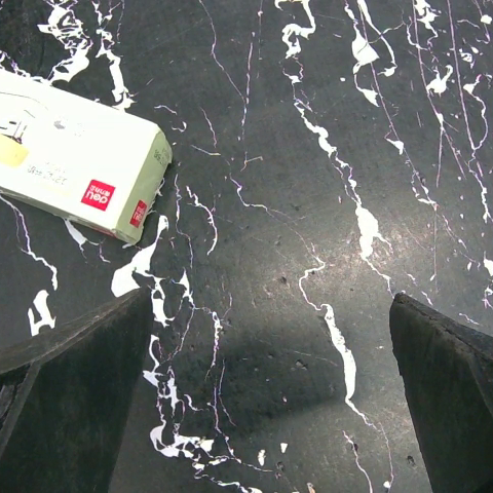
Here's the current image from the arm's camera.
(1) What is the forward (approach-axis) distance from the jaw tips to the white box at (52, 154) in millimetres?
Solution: 72 millimeters
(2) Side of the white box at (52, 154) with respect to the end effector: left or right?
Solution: left
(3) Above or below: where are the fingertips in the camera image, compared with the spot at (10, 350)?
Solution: above
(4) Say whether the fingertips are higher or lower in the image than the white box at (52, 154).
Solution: lower
